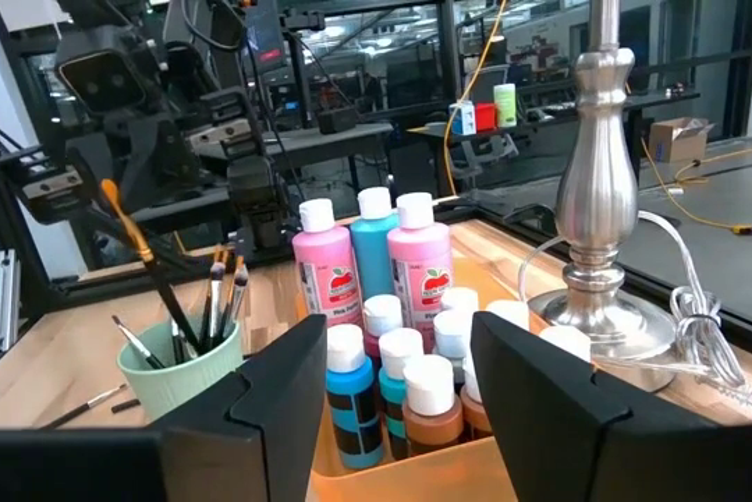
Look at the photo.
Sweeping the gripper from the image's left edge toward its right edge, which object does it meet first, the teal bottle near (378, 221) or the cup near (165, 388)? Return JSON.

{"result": "the cup"}

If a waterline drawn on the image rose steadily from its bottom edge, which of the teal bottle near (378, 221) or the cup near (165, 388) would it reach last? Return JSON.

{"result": "the teal bottle"}

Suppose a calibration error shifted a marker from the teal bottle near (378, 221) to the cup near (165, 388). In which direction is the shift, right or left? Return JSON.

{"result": "left"}

